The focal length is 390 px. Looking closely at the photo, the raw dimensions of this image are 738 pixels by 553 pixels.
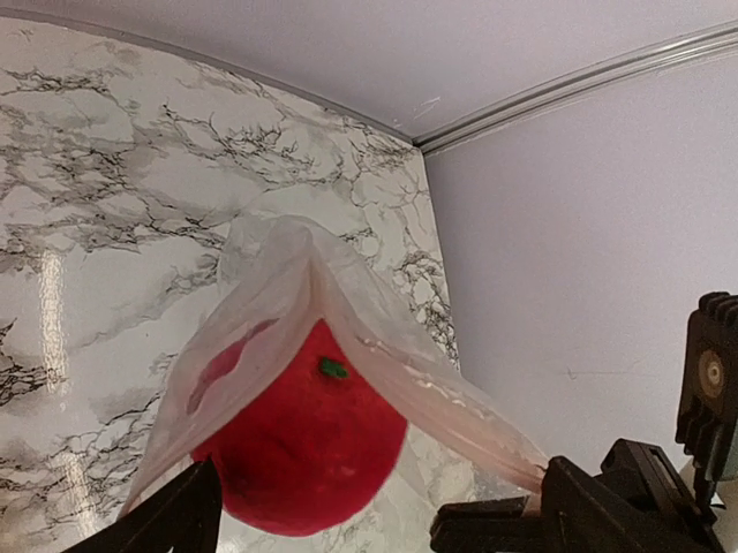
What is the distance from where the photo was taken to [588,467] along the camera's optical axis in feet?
1.710

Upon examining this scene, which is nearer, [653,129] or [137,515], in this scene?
[137,515]

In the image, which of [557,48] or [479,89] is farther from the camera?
[479,89]

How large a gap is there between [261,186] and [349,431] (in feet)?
1.095

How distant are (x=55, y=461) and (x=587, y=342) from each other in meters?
0.656

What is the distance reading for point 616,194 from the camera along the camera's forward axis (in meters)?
0.506

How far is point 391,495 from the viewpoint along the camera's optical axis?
44.9 cm

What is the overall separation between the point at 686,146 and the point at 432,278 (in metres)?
0.462

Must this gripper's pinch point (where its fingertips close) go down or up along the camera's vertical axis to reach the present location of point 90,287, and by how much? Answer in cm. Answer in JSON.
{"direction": "up", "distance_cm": 5.1}

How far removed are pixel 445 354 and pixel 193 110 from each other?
18.50 inches

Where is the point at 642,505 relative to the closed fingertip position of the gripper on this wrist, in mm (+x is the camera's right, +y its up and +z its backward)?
(96, -27, -9)

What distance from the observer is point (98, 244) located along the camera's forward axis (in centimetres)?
25.6

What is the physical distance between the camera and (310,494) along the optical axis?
0.110 m

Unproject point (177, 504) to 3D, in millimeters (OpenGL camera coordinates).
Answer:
(-45, -50, -71)

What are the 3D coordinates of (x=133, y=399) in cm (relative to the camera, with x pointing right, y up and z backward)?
(-19.0, -9.0, -25.6)

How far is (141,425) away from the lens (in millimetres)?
255

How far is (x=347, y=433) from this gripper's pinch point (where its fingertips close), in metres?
0.031

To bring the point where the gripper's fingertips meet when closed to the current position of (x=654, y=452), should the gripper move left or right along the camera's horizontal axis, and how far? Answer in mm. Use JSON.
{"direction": "right", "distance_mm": 123}

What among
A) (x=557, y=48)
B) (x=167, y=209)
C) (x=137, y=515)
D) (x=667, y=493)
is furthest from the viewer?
(x=557, y=48)

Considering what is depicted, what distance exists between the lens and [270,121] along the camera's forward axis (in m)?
0.420

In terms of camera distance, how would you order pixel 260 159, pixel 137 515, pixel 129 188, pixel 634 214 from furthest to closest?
pixel 634 214, pixel 260 159, pixel 129 188, pixel 137 515

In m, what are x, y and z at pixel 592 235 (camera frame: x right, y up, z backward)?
(0.332, 0.075, -0.533)

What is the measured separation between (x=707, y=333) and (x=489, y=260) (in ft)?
1.858

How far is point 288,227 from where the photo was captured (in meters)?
0.414

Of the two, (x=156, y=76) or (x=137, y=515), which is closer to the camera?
(x=137, y=515)

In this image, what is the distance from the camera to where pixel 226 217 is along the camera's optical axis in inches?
14.04

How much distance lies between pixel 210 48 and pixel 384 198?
0.319m
